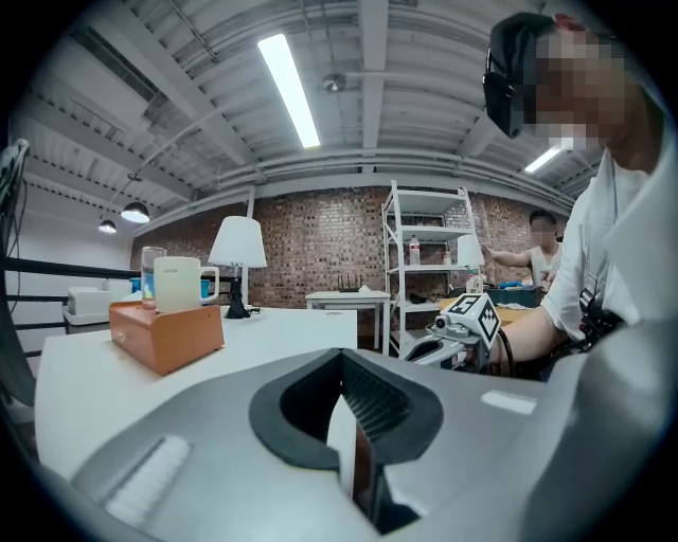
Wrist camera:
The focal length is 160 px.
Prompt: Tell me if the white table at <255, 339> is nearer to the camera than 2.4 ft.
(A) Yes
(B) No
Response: (A) Yes

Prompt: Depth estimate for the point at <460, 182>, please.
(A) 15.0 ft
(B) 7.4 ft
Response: (B) 7.4 ft

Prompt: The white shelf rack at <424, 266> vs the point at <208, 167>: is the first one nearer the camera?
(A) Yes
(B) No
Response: (A) Yes

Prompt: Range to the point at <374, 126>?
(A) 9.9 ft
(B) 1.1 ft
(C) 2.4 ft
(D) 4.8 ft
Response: (D) 4.8 ft

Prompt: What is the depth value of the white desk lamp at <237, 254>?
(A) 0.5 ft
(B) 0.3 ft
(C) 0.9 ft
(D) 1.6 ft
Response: (D) 1.6 ft

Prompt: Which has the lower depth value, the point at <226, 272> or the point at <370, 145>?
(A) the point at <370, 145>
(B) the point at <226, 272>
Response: (A) the point at <370, 145>

